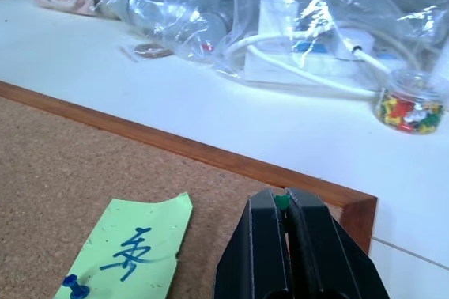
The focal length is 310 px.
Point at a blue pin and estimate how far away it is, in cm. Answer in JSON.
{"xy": [73, 289], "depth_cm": 13.1}
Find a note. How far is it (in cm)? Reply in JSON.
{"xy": [126, 261], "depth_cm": 14.9}
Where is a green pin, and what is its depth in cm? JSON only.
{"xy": [281, 202], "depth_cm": 8.8}
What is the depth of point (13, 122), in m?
0.23
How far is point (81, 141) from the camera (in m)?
0.22
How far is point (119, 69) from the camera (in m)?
0.36
